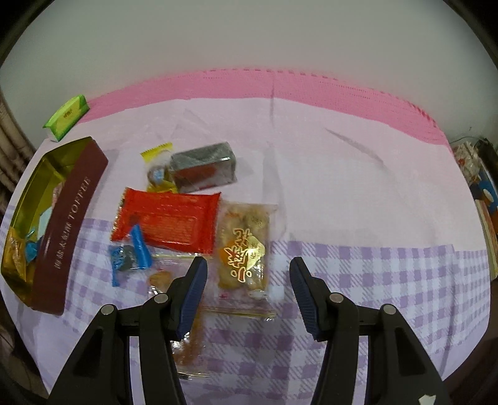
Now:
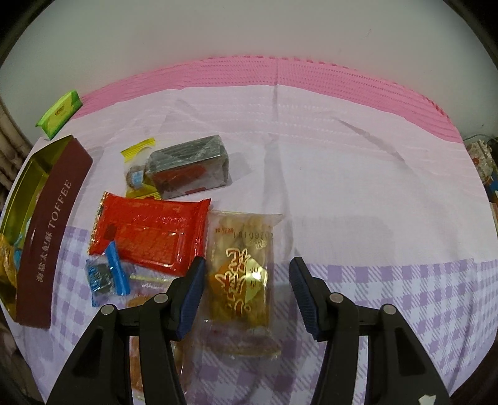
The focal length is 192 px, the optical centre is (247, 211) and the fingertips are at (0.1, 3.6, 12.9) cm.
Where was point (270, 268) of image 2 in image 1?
[267, 244]
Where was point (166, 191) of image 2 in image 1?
[183, 186]
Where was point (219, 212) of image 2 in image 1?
[228, 202]
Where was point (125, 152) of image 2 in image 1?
[144, 153]
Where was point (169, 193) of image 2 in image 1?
[185, 188]
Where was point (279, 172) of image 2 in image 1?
[275, 172]
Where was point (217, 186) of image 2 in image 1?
[225, 183]
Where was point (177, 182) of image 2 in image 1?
[194, 179]
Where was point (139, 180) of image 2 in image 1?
[160, 177]
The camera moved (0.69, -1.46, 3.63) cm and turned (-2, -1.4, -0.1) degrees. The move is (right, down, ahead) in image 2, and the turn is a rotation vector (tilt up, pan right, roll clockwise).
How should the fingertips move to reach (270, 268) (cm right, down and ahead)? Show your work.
Same point in image 1: (267, 244)
Lens distortion: small
Without the rotation = (267, 244) rotated by (2, 1.4, 0.1) degrees = (272, 237)
Disparity in y = 237 - 268 = -31 px
Pixels from centre = 237 - 211 = 26 px
Depth = (focal length * move down - pixels from centre * move ahead) / disparity = (192 * (-1.46) - 26 * 3.63) / (-31) = (-280.32 - 94.38) / (-31) = -374.7 / (-31) = 12.1 cm
Right of the camera = (x - centre x) * depth / focal length = (270 - 247) * 12.1 / 192 = 1.4 cm
Down from the camera = (y - centre y) * depth / focal length = (268 - 211) * 12.1 / 192 = 3.6 cm
Offset = (right, down, depth) - fingertips = (1.4, 3.6, 12.1) - (0.1, 3.6, 12.9) = (1.3, 0.0, -0.8) cm
Between the fingers? yes
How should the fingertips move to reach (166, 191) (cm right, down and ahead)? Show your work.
Same point in image 1: (183, 186)
Lens distortion: too large to triangulate
Depth ≈ 14.5 cm
Right of the camera ≈ -6.5 cm
Down from the camera ≈ -1.7 cm
Offset = (right, down, depth) - fingertips = (-6.5, -1.7, 14.5) - (0.1, 3.6, 12.9) = (-6.6, -5.3, 1.6) cm
Between the fingers? no
